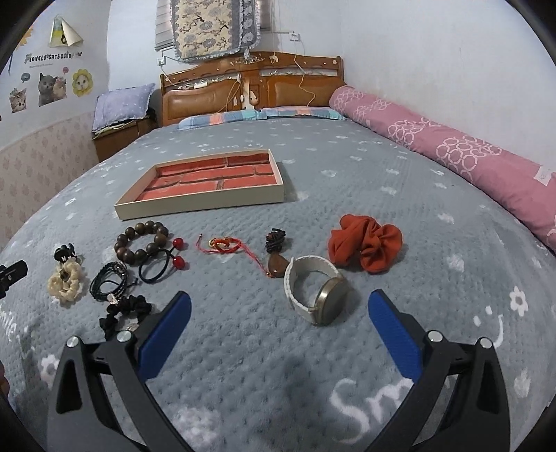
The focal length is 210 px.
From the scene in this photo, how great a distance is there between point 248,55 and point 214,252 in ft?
6.352

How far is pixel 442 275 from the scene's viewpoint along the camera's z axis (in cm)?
20.4

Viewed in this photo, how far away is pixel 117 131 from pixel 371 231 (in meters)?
2.162

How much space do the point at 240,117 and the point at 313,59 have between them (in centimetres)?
104.4

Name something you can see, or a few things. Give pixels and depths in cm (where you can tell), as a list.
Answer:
- white-strap watch [316,292]
- red cord bracelet [222,243]
- wooden headboard [250,87]: 162.4 cm
- pink rolled quilt [452,153]: 51.9 cm
- orange scrunchie [364,245]: 21.6 cm

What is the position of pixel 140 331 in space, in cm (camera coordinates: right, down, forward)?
(-5.8, 4.3, 6.8)

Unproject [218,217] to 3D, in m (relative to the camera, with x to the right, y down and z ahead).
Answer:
(-0.098, -0.017, 0.335)

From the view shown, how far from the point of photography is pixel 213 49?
4.569 feet

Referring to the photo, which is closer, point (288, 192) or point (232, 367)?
point (232, 367)

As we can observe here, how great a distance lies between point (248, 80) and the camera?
1.607m

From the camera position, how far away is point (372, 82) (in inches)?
49.28

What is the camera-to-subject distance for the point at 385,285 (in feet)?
0.677

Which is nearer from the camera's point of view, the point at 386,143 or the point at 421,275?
the point at 421,275

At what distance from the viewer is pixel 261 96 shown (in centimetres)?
166.8

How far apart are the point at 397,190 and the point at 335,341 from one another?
0.363 m

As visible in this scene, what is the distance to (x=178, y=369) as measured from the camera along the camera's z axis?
136 mm

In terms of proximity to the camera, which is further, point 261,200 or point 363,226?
point 261,200

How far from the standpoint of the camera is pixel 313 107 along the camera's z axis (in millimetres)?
1527
